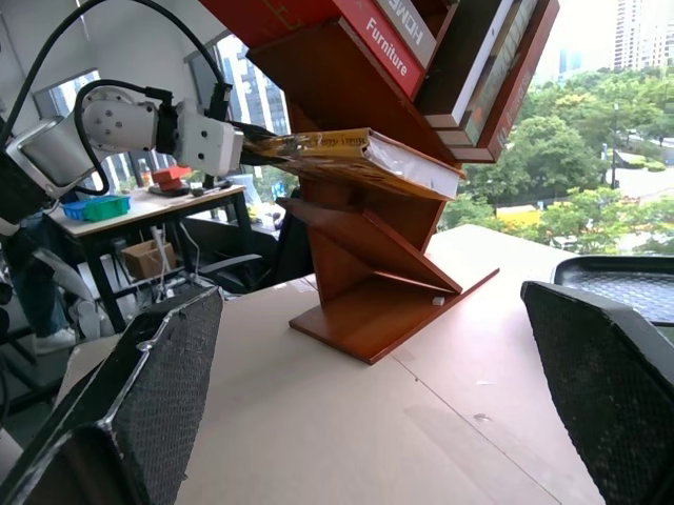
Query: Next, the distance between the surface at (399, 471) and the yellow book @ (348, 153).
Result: 10.1 inches
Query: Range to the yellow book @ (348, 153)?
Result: 13.0 inches
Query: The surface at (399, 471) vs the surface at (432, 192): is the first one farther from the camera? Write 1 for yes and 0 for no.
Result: 0
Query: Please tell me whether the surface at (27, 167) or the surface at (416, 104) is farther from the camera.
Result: The surface at (416, 104)
